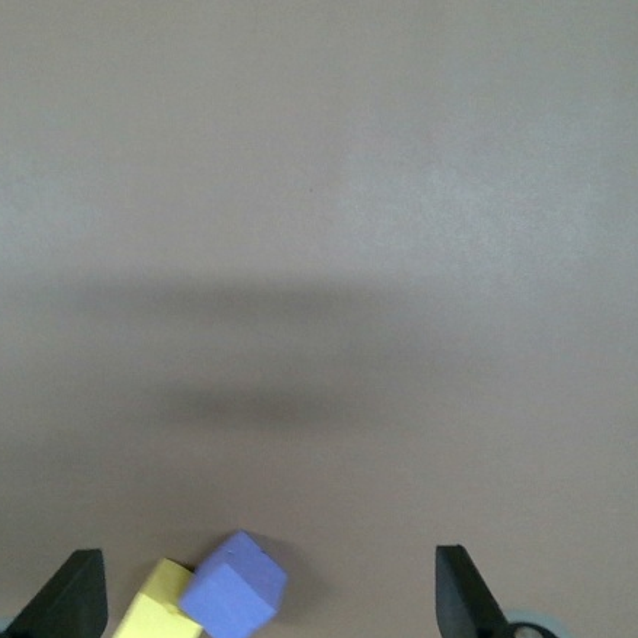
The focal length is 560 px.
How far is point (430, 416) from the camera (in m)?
0.471
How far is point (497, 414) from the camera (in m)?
0.464
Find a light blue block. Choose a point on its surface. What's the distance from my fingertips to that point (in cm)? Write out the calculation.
Where the fingertips would meet: at (271, 555), depth ≈ 16.4 cm
Light blue block: at (233, 596), depth ≈ 45.6 cm
Forward = object depth − fingertip depth = 45.6 − 16.4 = 29.2 cm
Right of the fingertips ≈ -5.1 cm
Down from the fingertips ≈ 14.0 cm
Total distance = √(forward² + right² + down²) = √(29.2² + (-5.1)² + 14.0²) = 32.8 cm
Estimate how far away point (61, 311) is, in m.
0.494
